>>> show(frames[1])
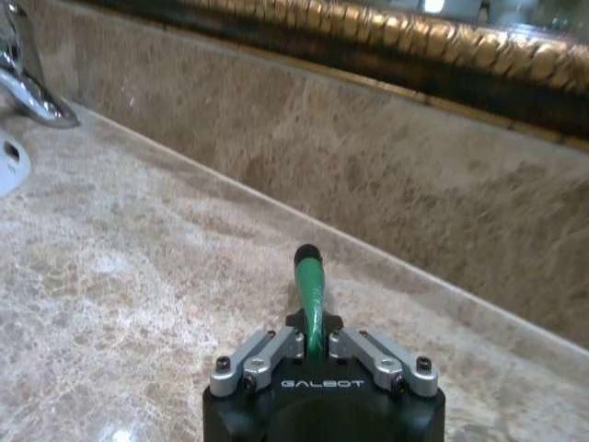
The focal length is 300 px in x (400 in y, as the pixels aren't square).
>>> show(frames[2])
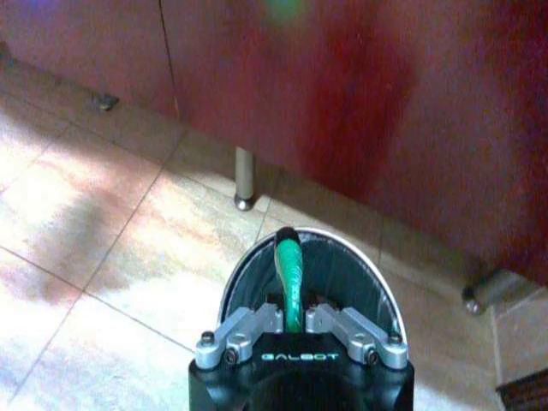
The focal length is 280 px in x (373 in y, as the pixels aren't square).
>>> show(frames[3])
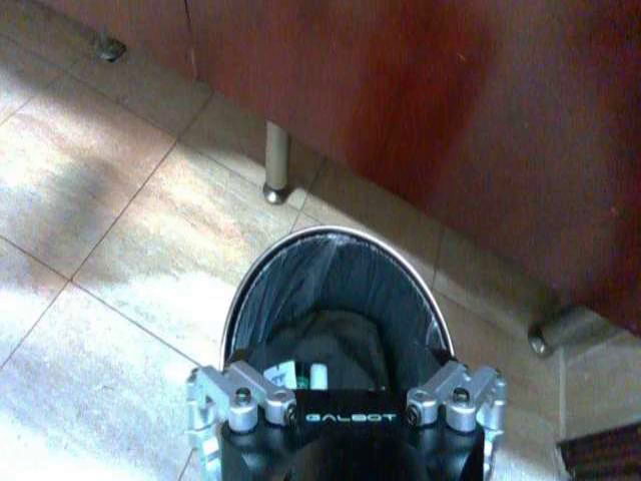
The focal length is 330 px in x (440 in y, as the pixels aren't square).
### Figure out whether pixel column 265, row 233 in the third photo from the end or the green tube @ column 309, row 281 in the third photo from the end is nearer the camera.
green tube @ column 309, row 281 in the third photo from the end

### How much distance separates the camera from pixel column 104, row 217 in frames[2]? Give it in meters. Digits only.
0.683

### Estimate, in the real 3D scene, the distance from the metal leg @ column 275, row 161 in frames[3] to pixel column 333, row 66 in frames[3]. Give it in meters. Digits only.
0.240

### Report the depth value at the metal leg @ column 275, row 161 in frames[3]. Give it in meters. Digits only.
0.637

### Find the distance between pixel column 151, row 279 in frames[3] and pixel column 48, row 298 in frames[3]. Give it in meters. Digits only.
0.161

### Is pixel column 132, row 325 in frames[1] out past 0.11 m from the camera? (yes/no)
yes

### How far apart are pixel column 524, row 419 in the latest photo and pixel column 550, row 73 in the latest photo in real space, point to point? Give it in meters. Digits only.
0.486

